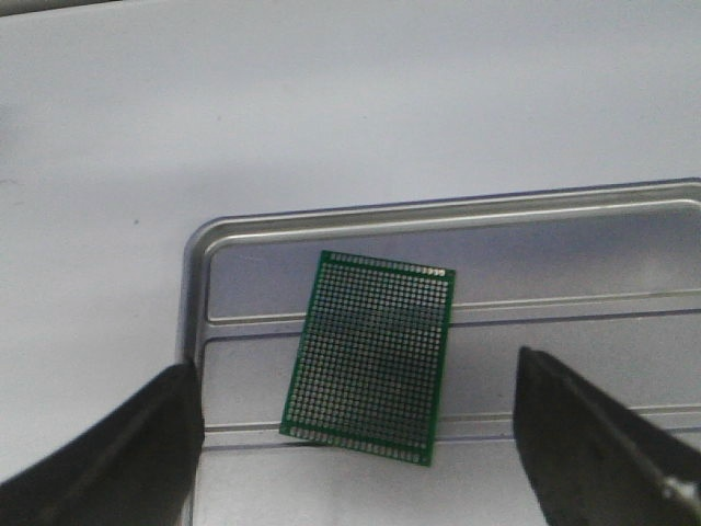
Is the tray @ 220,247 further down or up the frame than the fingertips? In the frame, the tray @ 220,247 appears further up.
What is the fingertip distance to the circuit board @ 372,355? Close to 108 mm.
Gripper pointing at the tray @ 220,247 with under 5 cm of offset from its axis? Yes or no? No
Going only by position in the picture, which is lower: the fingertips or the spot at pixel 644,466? The spot at pixel 644,466 is lower in the picture.
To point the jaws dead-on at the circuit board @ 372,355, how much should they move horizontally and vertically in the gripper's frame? It's 7 mm right and 48 mm down.
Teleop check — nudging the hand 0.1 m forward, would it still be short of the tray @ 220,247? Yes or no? Yes
